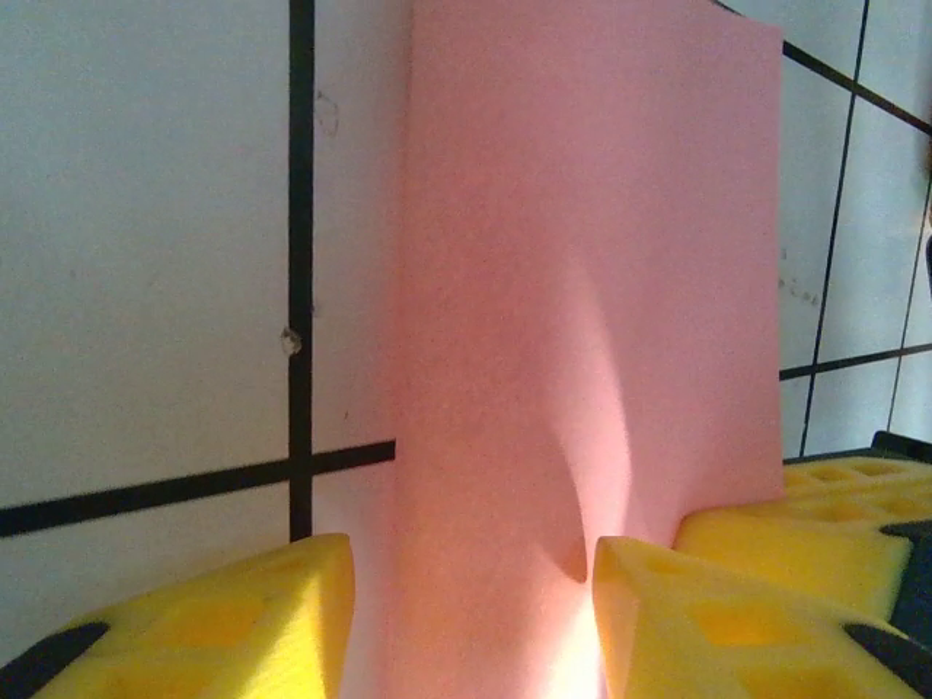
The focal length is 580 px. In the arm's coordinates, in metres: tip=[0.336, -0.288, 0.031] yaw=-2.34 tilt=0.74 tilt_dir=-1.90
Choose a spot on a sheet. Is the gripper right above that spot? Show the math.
Sheet: at (583, 293)
Where the gripper would land: (411, 524)
Error right in the image: about 0.035 m
Error up in the image: about 0.042 m
Image right, in the arm's axes = (cos(yaw), sin(yaw)) = (cos(-2.34), sin(-2.34)) = (-0.696, -0.718)
Image up, in the arm's axes = (-sin(yaw), cos(yaw)) = (0.718, -0.696)
Move = error right * image right + error up * image up = 0.035 * (-0.696, -0.718) + 0.042 * (0.718, -0.696) = (0.006, -0.054) m
Goal = tip + move = (0.336, -0.288) + (0.006, -0.054) = (0.342, -0.342) m
Distance to move = sqrt(0.006^2 + (-0.054)^2) = 0.054 m
Lined up (within 0.02 m)? 0.054 >= 0.02, so no
